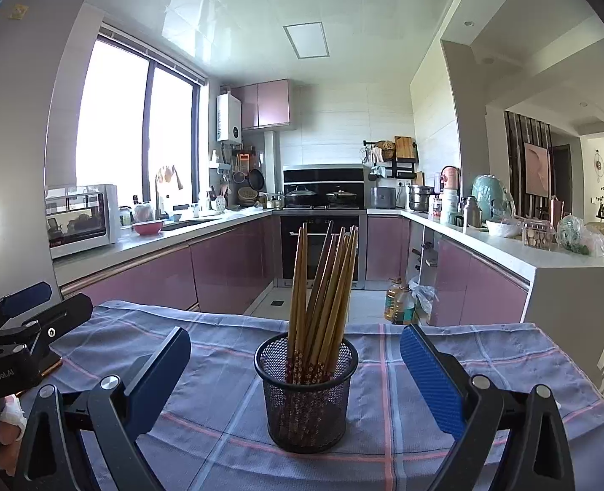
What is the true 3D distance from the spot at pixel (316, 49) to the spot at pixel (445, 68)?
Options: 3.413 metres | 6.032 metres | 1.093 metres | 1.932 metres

1.093 metres

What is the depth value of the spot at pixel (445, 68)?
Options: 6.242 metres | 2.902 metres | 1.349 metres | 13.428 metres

1.349 metres

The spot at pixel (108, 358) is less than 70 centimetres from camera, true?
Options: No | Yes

Yes

